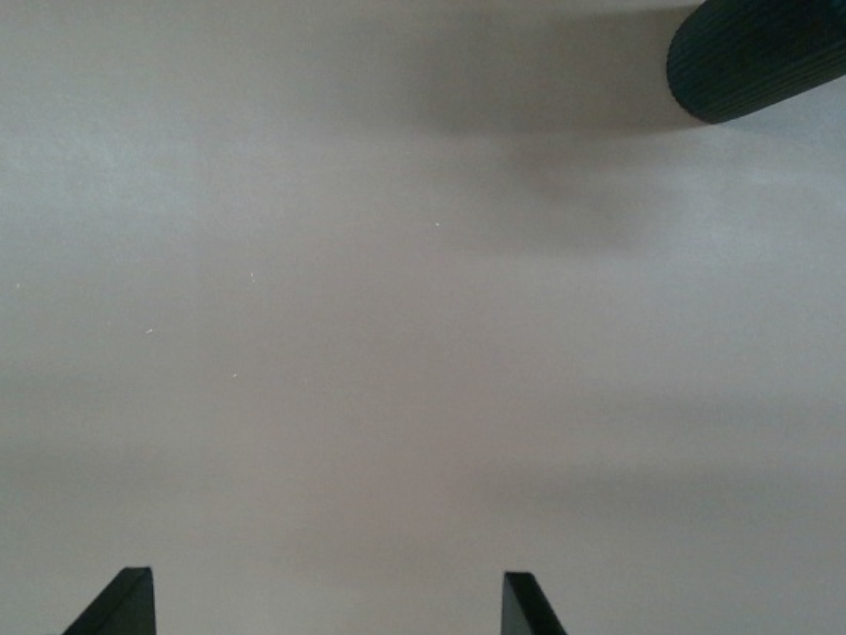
Distance, please: fingertips to the dark ribbed cylinder seen at column 764, row 59. In meters, please. -> 0.406 m
